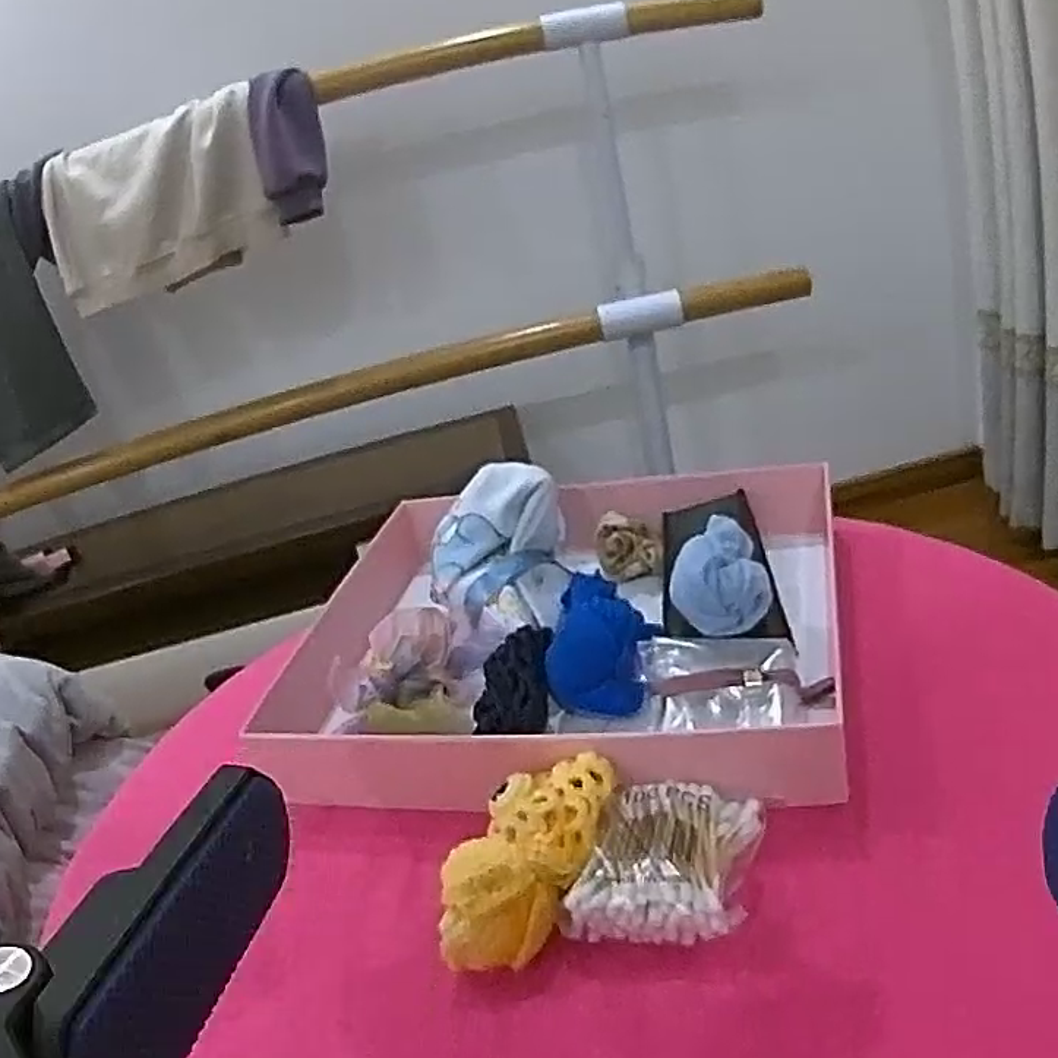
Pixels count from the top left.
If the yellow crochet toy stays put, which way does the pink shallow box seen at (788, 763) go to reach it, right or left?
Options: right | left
left
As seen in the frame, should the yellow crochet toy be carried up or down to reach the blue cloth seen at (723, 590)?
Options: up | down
up
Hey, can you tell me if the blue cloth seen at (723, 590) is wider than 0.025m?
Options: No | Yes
Yes
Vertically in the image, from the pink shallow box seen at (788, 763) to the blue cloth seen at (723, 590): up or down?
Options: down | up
up
